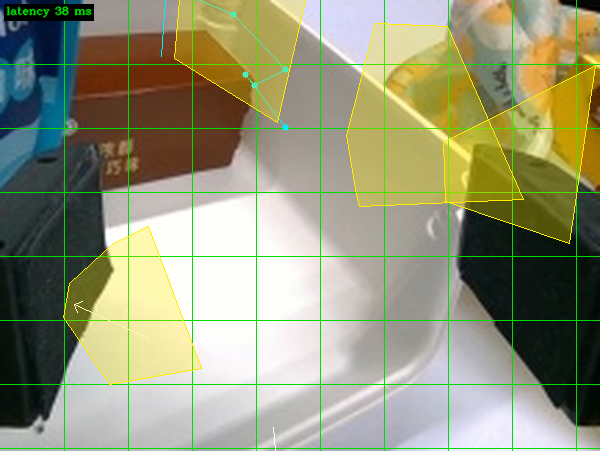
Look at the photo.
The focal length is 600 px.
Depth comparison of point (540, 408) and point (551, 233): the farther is point (540, 408).
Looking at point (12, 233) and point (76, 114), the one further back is point (76, 114).
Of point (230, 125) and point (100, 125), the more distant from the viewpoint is point (230, 125).
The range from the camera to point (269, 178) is 31cm.
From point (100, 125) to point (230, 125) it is 7cm.
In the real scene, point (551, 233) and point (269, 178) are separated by 23cm, point to point.
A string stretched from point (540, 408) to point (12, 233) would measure 24cm.
